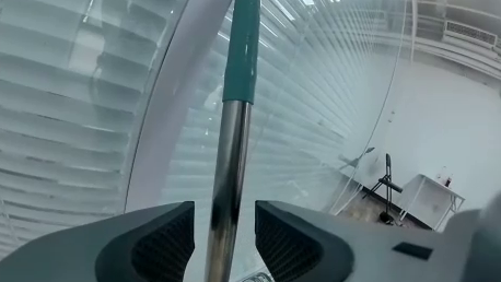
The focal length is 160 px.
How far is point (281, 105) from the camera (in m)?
0.266
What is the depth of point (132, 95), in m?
0.136
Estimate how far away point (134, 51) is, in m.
0.122
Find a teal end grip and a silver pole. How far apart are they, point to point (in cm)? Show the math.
Teal end grip: at (240, 77), depth ≈ 9.9 cm
Silver pole: at (234, 112), depth ≈ 9.8 cm
Difference in the image plane ≈ 2.2 cm
Depth difference = 9.9 - 9.8 = 0.1 cm
Straight-line distance = √(difference in the image plane² + depth difference²) = √(2.2² + 0.1²) = 2.2 cm
